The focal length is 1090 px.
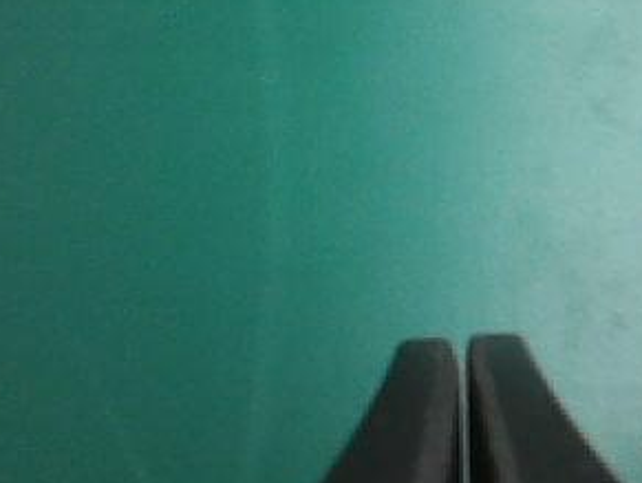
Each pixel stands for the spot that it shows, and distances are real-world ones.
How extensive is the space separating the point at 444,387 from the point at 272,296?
280 mm

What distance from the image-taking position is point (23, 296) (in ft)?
1.29

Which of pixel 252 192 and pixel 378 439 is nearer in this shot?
pixel 378 439

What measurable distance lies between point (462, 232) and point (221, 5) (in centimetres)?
12.8

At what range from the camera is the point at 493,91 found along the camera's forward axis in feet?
1.28

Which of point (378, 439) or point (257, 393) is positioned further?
point (257, 393)

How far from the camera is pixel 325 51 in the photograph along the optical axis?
0.40 m

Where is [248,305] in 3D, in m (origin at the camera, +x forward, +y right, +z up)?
(0.383, -0.024, -0.021)

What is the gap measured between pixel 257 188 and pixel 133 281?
5.2cm

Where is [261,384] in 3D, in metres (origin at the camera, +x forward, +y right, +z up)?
(0.375, -0.019, -0.047)

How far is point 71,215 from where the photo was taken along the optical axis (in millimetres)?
399

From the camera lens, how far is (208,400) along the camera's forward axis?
0.38 metres

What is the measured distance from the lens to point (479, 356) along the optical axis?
0.11 m

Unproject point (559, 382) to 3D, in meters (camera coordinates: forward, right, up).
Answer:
(0.363, 0.079, -0.047)

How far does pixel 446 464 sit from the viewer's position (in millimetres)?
94

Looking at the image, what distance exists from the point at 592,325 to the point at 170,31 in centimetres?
18.9

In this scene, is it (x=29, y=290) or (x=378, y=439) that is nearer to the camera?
(x=378, y=439)

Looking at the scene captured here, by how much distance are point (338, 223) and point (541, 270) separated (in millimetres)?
73

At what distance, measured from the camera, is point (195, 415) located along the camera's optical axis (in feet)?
1.23

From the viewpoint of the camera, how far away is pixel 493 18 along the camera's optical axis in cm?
39.8

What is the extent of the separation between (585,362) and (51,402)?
177 millimetres
